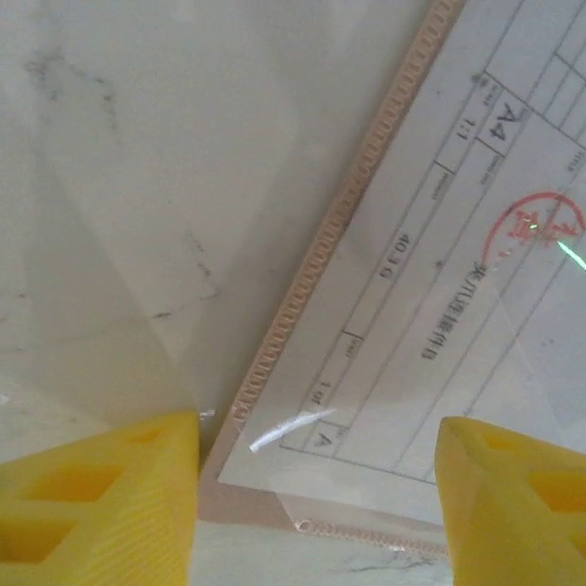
Q1. How much should the end effector move right or left, up or down, and forward or back to get to the folder seen at (x=235, y=501)?
A1. Move the gripper 1.9 cm to the left, 1.5 cm down and 0.3 cm back.

